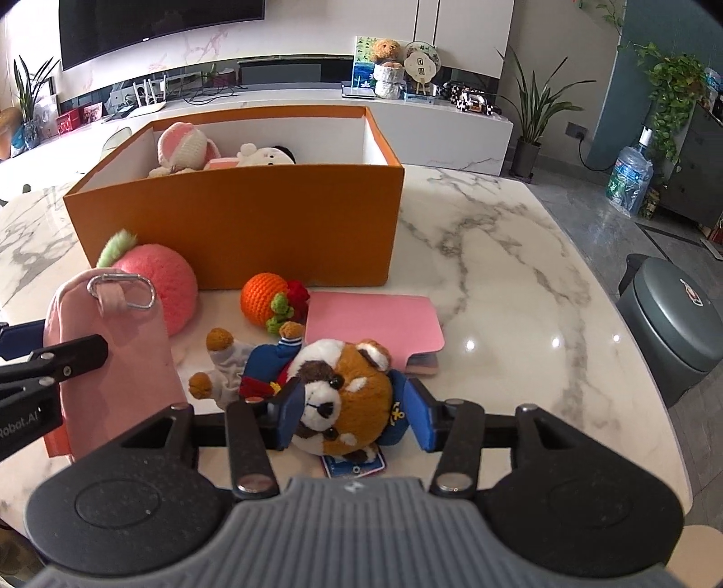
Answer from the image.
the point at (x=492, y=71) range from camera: 132.8 cm.
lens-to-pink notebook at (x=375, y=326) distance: 24.9 cm.
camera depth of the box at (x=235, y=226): 24.6 cm.
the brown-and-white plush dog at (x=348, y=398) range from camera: 17.1 cm.
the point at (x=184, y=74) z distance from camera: 125.5 cm.
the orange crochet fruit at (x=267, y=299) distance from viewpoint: 24.2 cm.
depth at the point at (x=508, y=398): 23.6 cm.
